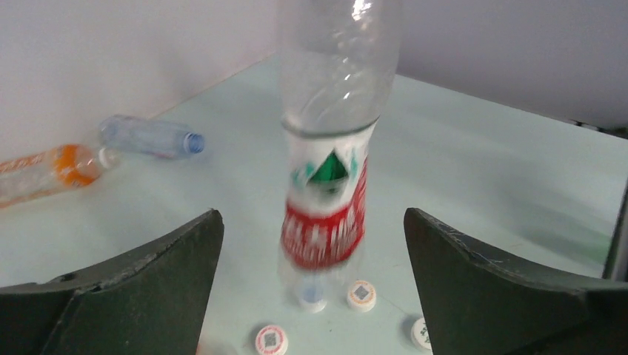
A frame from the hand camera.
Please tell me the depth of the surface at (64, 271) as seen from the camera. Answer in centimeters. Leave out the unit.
37.8
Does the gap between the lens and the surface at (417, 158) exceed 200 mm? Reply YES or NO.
YES
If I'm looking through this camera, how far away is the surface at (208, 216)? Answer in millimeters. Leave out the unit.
134
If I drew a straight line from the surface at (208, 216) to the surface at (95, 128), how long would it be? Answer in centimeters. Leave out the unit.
55.9
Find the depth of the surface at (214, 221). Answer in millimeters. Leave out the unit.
139
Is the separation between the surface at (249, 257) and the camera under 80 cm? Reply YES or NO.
YES
